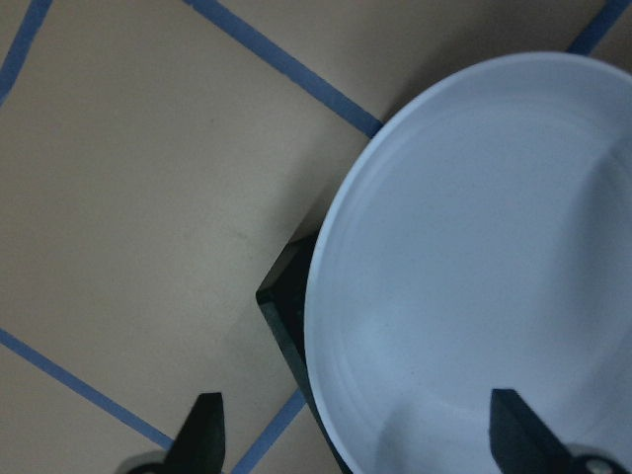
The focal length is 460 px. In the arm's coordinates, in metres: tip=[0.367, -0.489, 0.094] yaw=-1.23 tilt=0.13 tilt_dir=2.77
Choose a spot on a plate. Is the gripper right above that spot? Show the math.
Plate: at (470, 272)
Going straight down, the gripper lands at: (355, 357)
Offset right in the picture ≈ 0.053 m
Offset up in the picture ≈ 0.029 m
Picture right, in the arm's axes = (cos(yaw), sin(yaw)) = (cos(-1.23), sin(-1.23)) = (0.334, -0.942)
Picture up, in the arm's axes = (-sin(yaw), cos(yaw)) = (0.942, 0.334)
Move = offset right · picture right + offset up · picture up = 0.053 · (0.334, -0.942) + 0.029 · (0.942, 0.334) = (0.045, -0.040) m
Target = tip + move = (0.367, -0.489) + (0.045, -0.040) = (0.412, -0.529) m
Distance to move = √(0.045² + (-0.040)²) = 0.060 m
Lined up (within 0.02 m)? 0.060 ≥ 0.02, so no
